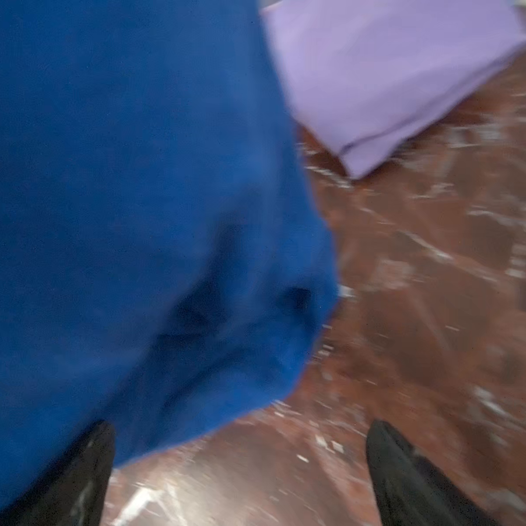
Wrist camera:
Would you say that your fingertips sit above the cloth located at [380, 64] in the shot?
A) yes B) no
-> B)
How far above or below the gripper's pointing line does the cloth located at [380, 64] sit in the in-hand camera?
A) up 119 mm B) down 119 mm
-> A)
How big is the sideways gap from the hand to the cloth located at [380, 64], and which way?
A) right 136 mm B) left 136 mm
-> A)
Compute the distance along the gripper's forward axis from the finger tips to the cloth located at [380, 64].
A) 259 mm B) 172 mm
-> A)
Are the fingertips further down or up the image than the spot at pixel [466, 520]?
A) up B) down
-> A)
